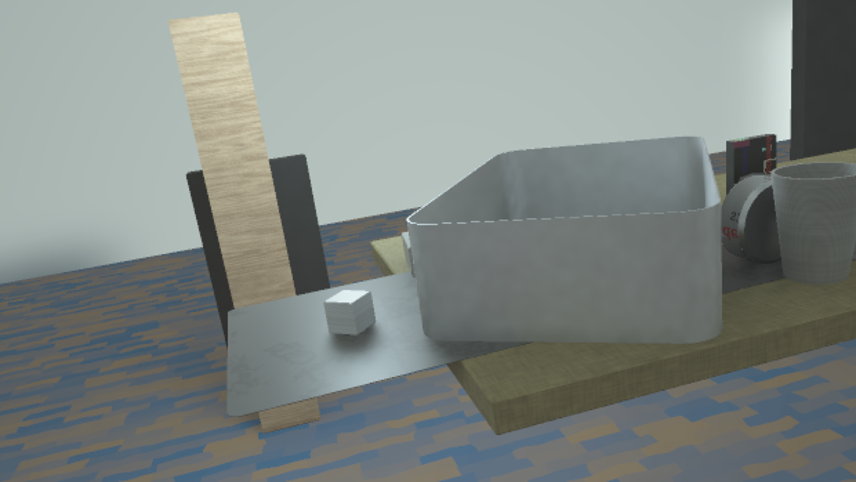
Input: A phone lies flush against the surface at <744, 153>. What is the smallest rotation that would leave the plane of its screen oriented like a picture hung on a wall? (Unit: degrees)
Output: 0 degrees
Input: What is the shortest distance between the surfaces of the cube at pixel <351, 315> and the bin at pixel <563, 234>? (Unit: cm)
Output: 5.4 centimeters
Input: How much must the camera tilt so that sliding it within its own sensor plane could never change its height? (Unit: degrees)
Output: 75 degrees
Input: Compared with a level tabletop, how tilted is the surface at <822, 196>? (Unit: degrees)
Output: 83 degrees
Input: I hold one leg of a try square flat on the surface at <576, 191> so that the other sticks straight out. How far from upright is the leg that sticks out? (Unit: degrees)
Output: 90 degrees
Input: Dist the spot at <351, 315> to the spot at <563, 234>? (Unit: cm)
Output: 21.6 centimeters
